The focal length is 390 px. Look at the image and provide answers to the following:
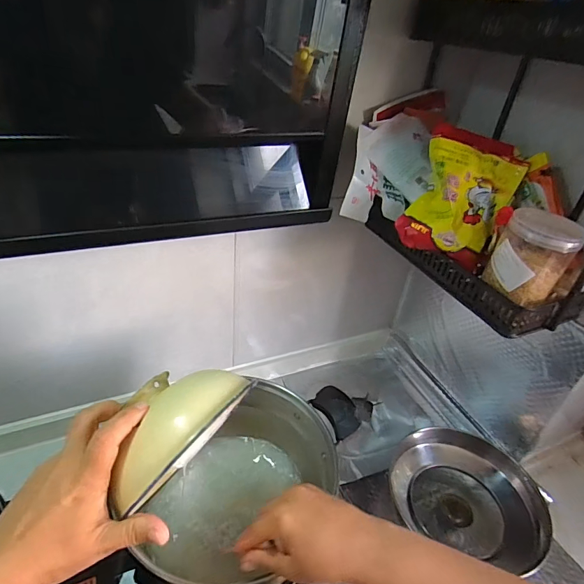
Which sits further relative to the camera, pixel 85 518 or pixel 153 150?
pixel 153 150

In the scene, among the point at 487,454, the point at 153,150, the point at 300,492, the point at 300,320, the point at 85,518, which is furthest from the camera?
the point at 153,150

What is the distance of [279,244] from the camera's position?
2.440 ft

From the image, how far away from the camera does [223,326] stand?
0.772 metres

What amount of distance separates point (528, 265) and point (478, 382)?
0.380 m

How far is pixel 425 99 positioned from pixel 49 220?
1031 mm

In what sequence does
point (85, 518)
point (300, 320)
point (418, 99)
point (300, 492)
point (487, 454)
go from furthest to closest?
point (300, 320) → point (487, 454) → point (418, 99) → point (300, 492) → point (85, 518)

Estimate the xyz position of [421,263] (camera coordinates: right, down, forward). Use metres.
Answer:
(0.207, -0.046, 0.626)

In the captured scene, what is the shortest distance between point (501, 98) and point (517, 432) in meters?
0.590

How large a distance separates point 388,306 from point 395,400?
0.242 m

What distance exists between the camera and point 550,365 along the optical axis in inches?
25.34

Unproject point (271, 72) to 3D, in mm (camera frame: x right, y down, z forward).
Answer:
(-100, -1062, 1893)

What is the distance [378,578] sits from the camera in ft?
0.987

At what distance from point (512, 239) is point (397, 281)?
0.463 meters

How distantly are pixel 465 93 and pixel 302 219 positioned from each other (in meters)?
0.365

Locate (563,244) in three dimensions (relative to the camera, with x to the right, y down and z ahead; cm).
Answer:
(32.9, -5.8, 47.4)

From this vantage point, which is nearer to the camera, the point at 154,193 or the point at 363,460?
the point at 363,460

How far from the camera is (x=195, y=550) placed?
491 mm

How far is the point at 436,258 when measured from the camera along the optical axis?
0.597m

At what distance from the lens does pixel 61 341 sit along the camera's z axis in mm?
646

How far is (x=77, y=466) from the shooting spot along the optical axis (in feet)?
1.001

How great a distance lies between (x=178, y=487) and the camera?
54.9cm

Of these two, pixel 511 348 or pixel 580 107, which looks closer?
pixel 580 107
